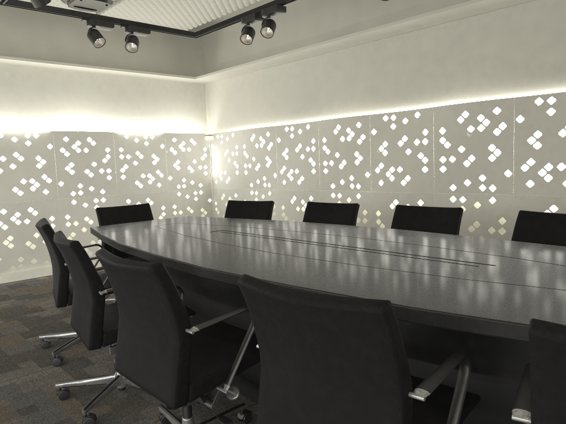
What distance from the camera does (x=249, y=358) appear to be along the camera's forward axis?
5.39ft

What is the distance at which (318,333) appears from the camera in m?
1.05

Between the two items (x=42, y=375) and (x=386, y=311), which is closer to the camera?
(x=386, y=311)

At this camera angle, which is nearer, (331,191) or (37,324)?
(37,324)

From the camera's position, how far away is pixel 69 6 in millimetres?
3696

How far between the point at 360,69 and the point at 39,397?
3401 millimetres

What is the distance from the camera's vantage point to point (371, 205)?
4.22 m

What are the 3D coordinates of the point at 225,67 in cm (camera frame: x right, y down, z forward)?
(-67, -167, 565)

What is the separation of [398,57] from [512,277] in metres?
2.88

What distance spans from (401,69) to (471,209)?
4.16ft

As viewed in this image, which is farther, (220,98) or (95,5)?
(220,98)

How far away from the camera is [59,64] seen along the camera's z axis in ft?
15.1

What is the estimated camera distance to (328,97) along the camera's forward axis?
4.55m

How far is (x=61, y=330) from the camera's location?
10.4 feet

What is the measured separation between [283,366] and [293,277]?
1.43 feet

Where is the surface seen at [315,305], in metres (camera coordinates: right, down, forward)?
(0.07, 0.19, 1.01)

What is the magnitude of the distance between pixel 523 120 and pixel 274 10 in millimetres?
1818

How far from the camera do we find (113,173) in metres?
5.10

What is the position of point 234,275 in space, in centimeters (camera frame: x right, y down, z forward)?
(-16, 22, 167)

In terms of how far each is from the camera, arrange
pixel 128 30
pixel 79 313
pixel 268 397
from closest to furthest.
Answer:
pixel 268 397, pixel 79 313, pixel 128 30

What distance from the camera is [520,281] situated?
1.44 metres

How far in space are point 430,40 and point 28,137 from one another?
372cm

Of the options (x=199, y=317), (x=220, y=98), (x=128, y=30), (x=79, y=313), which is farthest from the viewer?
(x=220, y=98)
